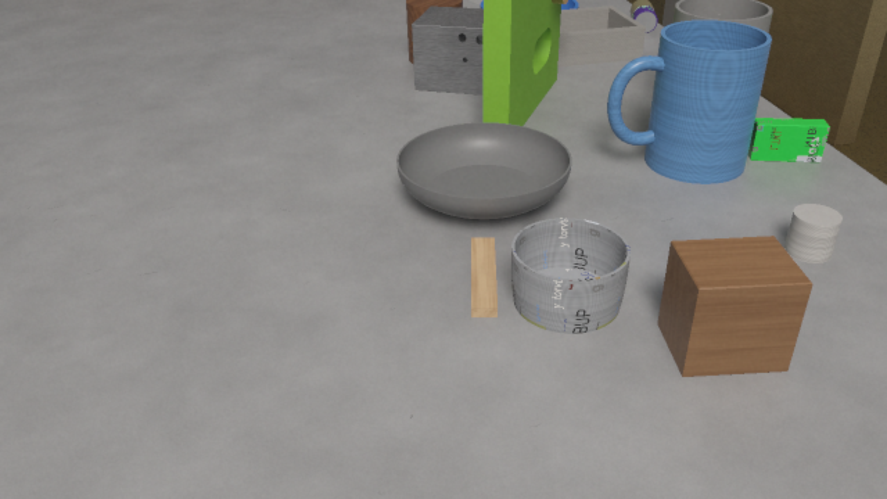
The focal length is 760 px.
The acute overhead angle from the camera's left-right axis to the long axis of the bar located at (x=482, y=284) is 88°.
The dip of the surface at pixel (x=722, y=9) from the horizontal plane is 90°.
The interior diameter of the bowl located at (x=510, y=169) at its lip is 11.8 cm.
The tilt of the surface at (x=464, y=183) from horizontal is 0°.
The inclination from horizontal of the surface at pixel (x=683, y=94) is 90°.
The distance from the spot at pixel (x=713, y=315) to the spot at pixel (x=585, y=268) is 10.7 cm.
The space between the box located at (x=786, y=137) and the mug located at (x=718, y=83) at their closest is 0.6 cm.
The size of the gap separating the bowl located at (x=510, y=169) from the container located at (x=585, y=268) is 4.0 cm.
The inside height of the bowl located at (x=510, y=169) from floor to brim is 2.6 cm.
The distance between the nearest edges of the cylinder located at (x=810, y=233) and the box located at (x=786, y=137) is 11.5 cm.
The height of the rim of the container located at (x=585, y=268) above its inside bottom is 3.3 cm.
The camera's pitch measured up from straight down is 58°.
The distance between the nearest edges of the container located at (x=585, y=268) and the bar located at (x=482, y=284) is 0.9 cm.
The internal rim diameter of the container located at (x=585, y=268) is 6.1 cm.
